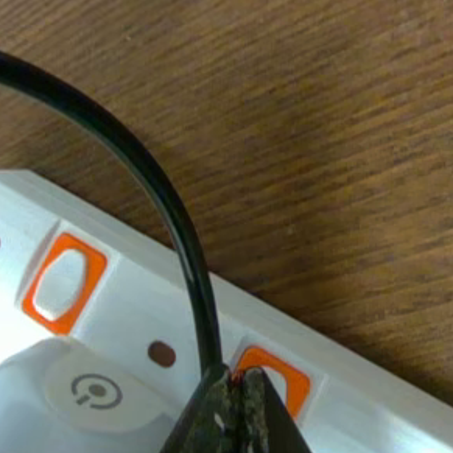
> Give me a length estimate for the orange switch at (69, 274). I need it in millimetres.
close to 22 millimetres
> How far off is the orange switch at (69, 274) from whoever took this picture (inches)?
I'd say 4.8 inches.
